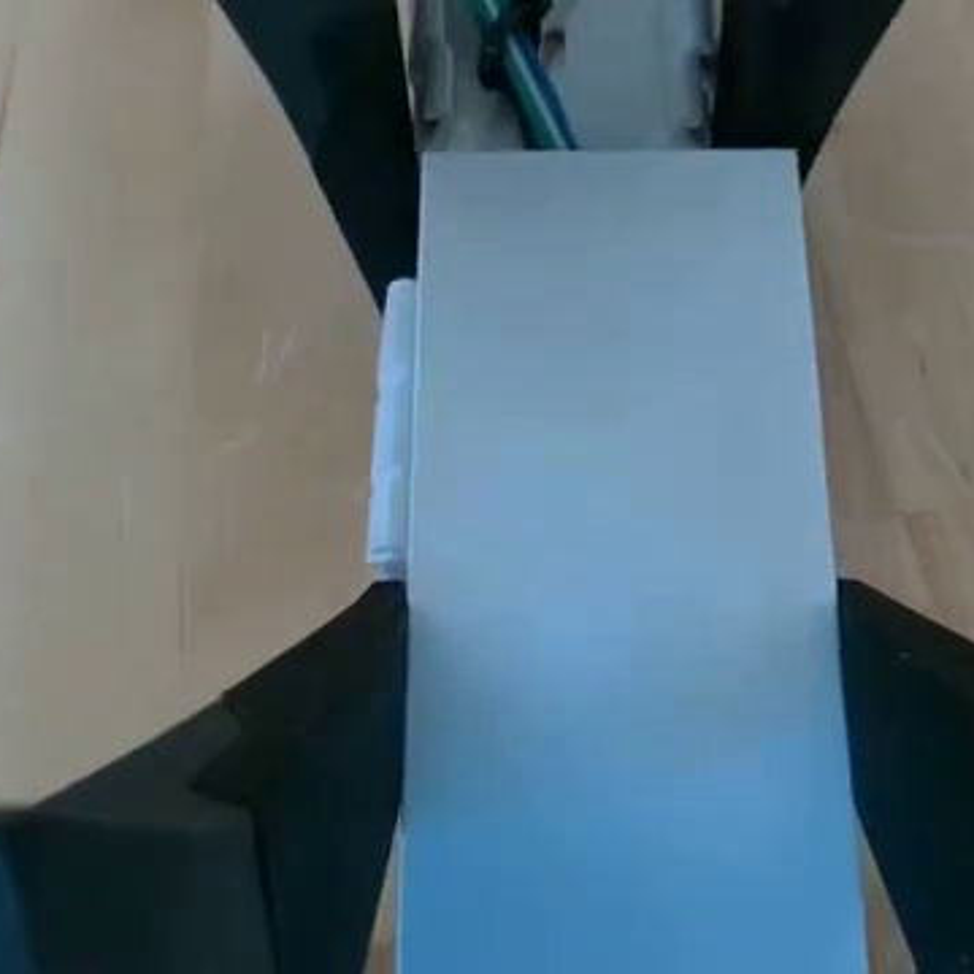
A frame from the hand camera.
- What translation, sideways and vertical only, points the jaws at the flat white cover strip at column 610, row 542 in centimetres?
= left by 0.3 / up by 1.6
